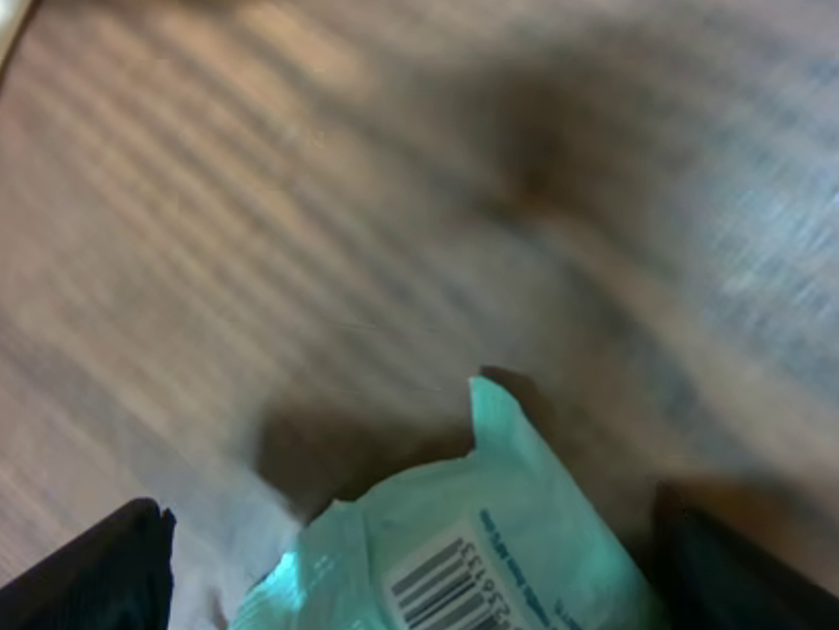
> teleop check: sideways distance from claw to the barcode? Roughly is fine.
right by 3 mm
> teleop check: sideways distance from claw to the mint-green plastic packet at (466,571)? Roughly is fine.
right by 4 mm
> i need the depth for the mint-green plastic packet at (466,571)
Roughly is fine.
87 mm
